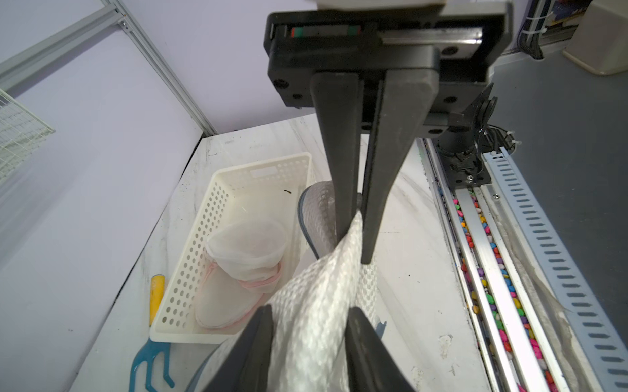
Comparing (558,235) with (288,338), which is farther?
(558,235)

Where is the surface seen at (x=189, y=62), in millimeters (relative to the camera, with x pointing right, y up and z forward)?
(-383, 388, 686)

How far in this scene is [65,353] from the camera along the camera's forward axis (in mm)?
435

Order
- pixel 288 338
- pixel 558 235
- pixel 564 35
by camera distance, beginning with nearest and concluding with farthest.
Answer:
pixel 288 338, pixel 558 235, pixel 564 35

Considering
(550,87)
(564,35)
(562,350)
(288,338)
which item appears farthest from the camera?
(564,35)

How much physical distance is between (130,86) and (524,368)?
37.70 inches

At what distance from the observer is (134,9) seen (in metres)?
0.585

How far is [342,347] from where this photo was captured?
3.44 inches

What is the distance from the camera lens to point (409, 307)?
0.355 meters

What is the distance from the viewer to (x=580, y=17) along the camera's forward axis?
58.3 cm

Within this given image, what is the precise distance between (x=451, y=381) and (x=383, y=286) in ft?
0.437

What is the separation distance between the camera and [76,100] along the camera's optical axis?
48.8 centimetres

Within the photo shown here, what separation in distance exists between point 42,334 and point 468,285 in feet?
2.446

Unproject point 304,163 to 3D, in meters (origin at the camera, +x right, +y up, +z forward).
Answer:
(-0.022, 0.068, 0.511)

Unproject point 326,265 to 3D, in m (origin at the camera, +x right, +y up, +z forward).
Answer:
(0.005, -0.027, 0.095)

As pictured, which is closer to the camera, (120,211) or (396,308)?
(396,308)

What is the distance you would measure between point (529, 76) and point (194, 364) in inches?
36.33

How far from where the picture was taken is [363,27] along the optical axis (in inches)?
3.68

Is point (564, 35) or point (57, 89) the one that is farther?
point (564, 35)

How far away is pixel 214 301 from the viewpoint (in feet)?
1.401

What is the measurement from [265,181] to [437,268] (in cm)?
40.1

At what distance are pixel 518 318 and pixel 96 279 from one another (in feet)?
2.539

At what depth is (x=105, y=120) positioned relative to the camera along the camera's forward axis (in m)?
0.541
